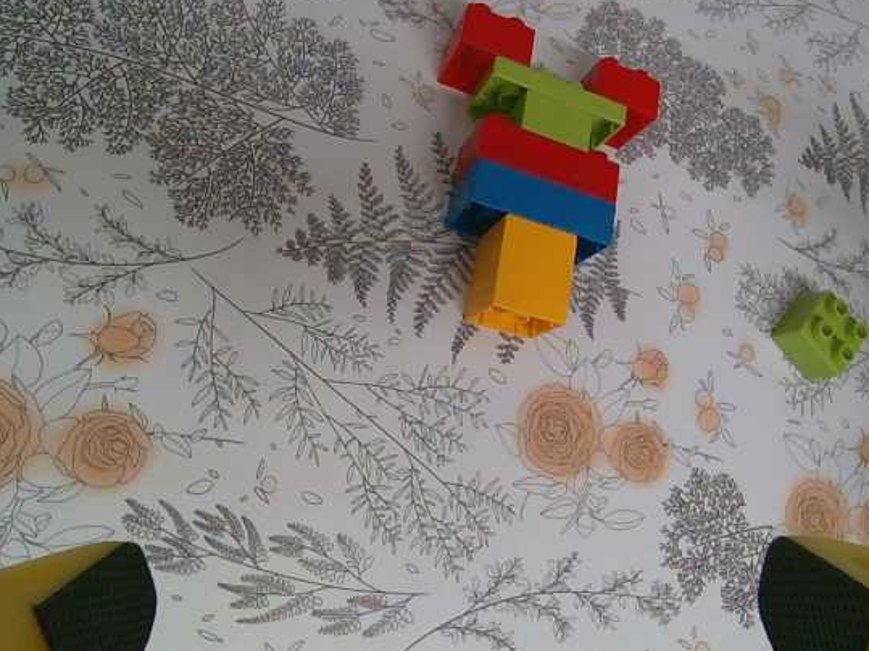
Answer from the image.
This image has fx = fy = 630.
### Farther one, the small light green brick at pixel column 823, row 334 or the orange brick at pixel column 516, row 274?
The small light green brick.

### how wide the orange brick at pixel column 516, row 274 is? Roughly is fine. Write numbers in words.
Four centimetres.

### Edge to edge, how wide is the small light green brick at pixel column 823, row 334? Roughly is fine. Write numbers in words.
Four centimetres.

